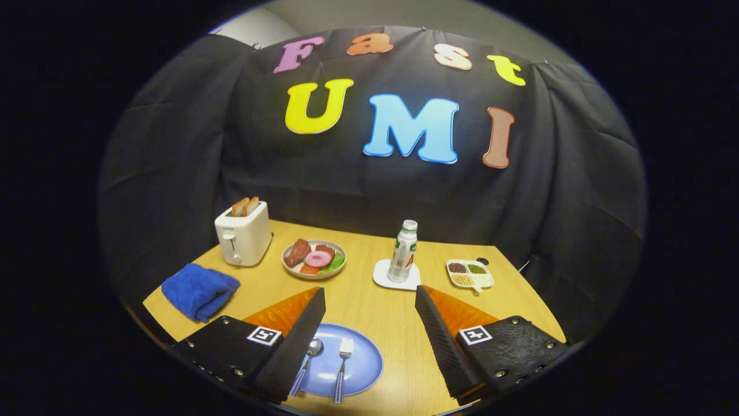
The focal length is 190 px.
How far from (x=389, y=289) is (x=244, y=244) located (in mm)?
418

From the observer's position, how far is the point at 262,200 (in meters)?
0.737

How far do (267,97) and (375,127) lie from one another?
53.6 centimetres

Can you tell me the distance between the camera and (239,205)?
42.2cm

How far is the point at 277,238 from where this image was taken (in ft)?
2.026

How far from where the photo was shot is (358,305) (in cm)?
37.9

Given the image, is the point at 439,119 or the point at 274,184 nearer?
the point at 439,119

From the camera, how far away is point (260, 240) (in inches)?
18.52

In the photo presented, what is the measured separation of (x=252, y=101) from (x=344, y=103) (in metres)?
0.470

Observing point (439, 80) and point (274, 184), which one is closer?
point (439, 80)

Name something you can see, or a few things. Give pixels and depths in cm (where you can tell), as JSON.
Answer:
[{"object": "coaster", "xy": [384, 276], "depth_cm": 50.0}, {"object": "divided dish", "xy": [470, 274], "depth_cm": 52.0}, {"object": "wooden table", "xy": [369, 300], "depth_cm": 40.0}, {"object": "blue cloth", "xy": [199, 290]}, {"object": "toaster", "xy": [243, 234], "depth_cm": 39.5}, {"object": "bottle", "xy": [403, 251], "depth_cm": 44.0}]

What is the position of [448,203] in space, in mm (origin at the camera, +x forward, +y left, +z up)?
(692, -291, 30)

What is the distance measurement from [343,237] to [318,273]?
0.279m

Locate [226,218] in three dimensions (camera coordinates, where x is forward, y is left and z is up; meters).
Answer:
(0.379, 0.400, -0.026)

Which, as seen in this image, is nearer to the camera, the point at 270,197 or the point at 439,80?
the point at 439,80

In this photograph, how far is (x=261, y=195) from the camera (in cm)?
72.9

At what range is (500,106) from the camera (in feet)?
1.689

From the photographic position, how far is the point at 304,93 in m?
0.561
